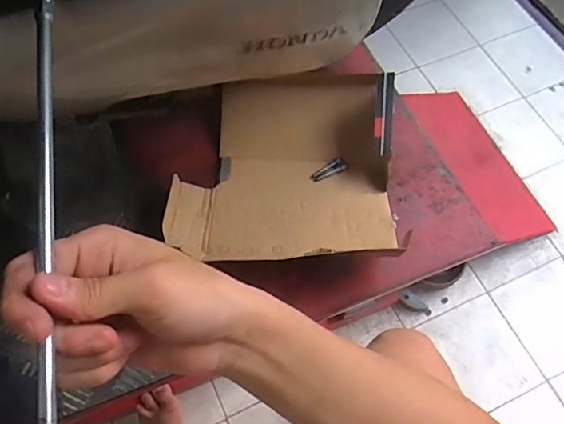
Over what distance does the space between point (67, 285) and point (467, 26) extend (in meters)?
1.468

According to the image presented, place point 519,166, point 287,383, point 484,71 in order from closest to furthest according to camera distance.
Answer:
point 287,383
point 519,166
point 484,71

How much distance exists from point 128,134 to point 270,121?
18.7cm

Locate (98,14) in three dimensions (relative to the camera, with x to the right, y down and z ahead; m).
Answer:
(-0.124, -0.133, 0.337)

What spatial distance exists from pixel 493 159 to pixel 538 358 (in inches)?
17.82

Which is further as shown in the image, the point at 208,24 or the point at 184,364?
the point at 208,24

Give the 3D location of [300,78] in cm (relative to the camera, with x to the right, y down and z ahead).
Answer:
(2.4, -17.1, 64.4)

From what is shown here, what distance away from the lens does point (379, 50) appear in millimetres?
1320

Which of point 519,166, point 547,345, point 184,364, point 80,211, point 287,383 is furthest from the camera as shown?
point 519,166

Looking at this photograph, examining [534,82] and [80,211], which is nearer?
[80,211]

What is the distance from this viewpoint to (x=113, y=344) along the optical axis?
0.753 feet

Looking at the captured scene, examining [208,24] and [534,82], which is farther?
[534,82]

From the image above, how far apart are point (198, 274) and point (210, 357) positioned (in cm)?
5.5

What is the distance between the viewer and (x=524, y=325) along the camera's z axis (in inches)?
39.62

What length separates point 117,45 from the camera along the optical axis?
1.162 ft

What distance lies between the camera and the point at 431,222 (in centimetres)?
61.0

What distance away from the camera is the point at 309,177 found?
2.051ft

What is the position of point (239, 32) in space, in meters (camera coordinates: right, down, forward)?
(-0.031, -0.132, 0.367)

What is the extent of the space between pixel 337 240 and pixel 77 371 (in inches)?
14.39

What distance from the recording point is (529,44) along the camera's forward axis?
136.4 centimetres

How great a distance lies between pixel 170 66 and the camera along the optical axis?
38.1cm

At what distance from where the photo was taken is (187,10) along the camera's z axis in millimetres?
352
